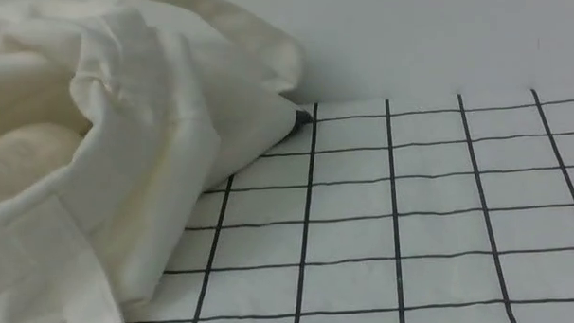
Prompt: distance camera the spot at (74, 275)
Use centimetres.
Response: 38.0

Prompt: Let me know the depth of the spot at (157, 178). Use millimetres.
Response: 398

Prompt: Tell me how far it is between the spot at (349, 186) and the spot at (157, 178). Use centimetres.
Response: 13.1

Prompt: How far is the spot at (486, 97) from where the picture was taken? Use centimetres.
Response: 57.7

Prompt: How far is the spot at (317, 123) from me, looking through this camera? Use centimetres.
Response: 56.3

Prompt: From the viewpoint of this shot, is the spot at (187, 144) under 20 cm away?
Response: No

